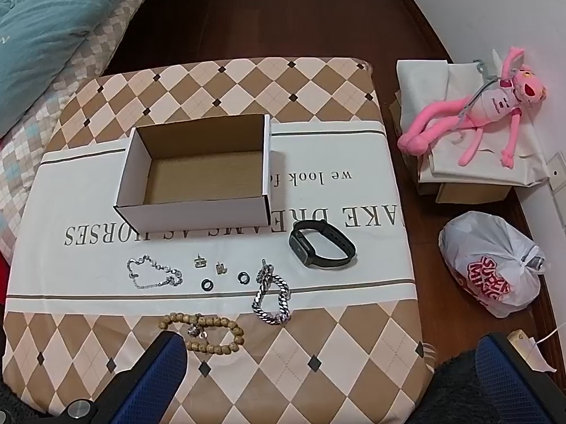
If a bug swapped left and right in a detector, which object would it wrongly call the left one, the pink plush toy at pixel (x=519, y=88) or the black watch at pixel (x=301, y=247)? the pink plush toy
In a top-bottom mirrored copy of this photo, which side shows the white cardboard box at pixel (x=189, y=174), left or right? left
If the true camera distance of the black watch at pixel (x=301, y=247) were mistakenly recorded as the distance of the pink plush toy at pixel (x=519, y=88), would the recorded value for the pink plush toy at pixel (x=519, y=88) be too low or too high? too low
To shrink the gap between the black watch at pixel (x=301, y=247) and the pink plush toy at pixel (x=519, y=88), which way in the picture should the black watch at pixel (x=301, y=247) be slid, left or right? right
